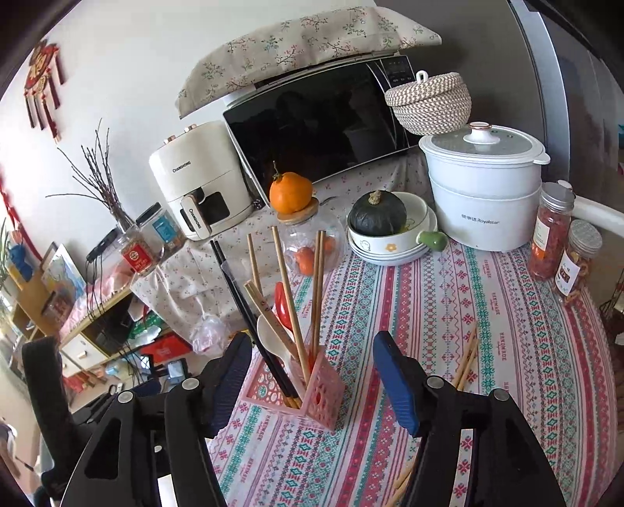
What is the distance between the camera and the pink lattice utensil holder located at x=314, y=398?
Answer:
0.209 m.
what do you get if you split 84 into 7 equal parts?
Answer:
Each part is 12.
The dark squash located at x=380, y=218 vs the white steamer pot located at x=484, y=195: is the first one nearer the camera?
Answer:
No
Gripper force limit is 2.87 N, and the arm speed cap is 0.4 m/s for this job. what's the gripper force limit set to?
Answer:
2.87 N
Which has the lower depth value, point x=490, y=271 or the microwave located at x=324, y=137?
Answer:
Point x=490, y=271, it seems.
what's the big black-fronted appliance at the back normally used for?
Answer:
heating up food
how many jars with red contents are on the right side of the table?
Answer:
There are two.
In this photo, does the white spoon located at x=273, y=339 lie less than 0.15 m from the point the shot was taken from?
Answer:
No
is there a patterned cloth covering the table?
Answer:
yes, there is
